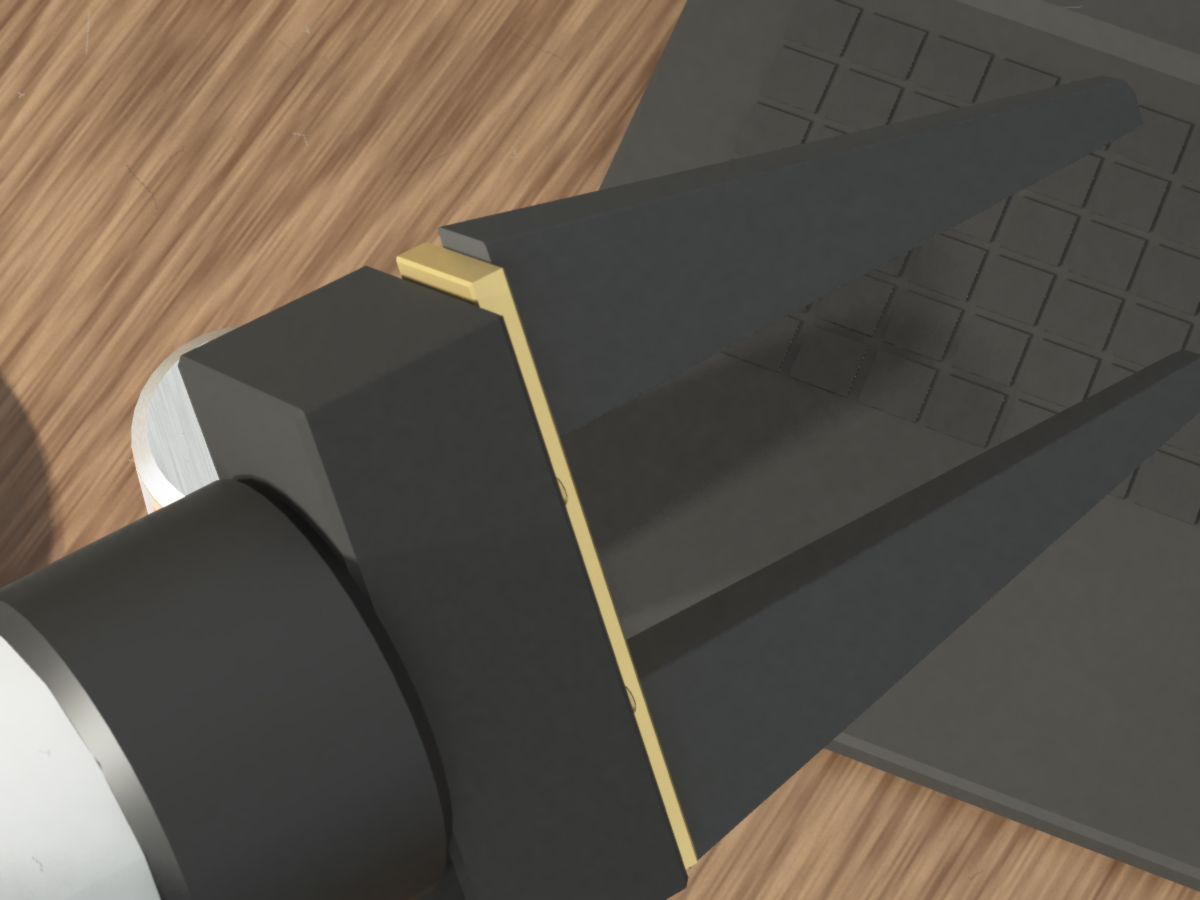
[request] Check whether the distance from the camera to pixel (x=456, y=246) exceeds 100 centimetres.
[reply] No.
[request] In this picture, how far from the camera is pixel (x=530, y=289)?
[reply] Approx. 53.3 centimetres.
[request] farther from camera: pixel (x=18, y=572) than pixel (x=346, y=701)?
[reply] Yes.
[request] Compute the depth of pixel (x=963, y=272) in camera coordinates.
[reply] Approx. 100.3 centimetres.
[request] what is distance of pixel (x=513, y=609) to the camera
[reply] Approx. 52.6 centimetres.
[request] Quick check: how far is pixel (x=18, y=572) from pixel (x=556, y=777)?
[reply] Approx. 46.8 centimetres.
[request] what depth is pixel (x=556, y=777) at
[reply] Approx. 53.6 centimetres.
